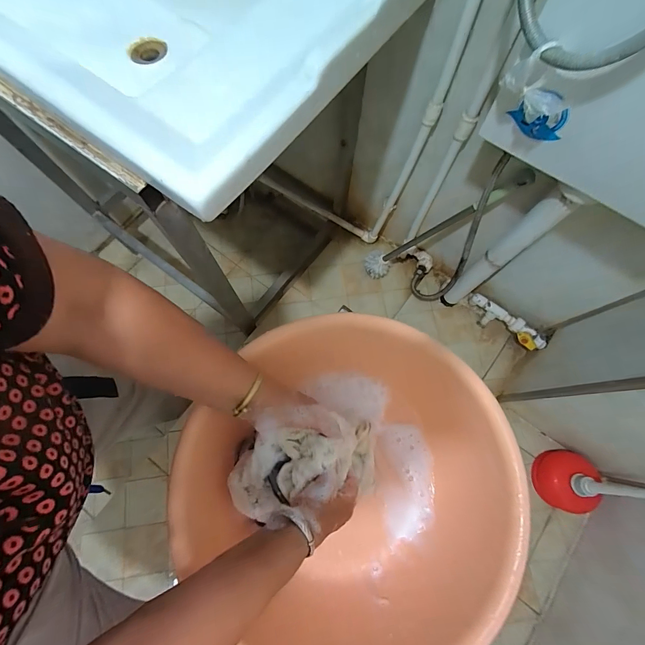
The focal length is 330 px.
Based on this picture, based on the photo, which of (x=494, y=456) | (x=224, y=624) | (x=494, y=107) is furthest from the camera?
(x=494, y=107)

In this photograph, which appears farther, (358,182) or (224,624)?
(358,182)

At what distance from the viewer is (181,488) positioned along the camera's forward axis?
34.3cm

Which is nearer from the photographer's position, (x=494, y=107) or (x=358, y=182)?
(x=494, y=107)

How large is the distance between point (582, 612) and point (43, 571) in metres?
0.998

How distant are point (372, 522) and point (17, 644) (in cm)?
40.0

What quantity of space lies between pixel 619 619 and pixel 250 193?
1.450 metres

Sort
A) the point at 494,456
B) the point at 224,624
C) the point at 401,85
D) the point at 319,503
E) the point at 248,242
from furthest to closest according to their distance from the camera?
the point at 248,242 → the point at 401,85 → the point at 494,456 → the point at 319,503 → the point at 224,624

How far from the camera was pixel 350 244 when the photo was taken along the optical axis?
100.3 centimetres

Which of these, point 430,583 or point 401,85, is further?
point 401,85

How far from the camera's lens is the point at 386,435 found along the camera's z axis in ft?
1.613

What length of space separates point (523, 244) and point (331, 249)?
0.525 m

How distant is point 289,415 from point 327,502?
0.097 meters

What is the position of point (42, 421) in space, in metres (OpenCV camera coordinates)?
(-0.203, 0.072, 0.236)

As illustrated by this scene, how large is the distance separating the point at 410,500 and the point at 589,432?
580 mm

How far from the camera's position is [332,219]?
101.9 cm

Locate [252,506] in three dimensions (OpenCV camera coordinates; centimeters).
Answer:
(-8.6, 22.7, 40.2)

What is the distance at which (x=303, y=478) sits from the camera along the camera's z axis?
1.169ft

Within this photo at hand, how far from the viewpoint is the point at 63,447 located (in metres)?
0.246

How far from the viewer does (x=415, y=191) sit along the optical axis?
80.9cm

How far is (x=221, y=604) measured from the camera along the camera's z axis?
0.252 metres

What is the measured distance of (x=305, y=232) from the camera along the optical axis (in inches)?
50.31

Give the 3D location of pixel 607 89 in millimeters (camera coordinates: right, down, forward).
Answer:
(298, -244, 340)
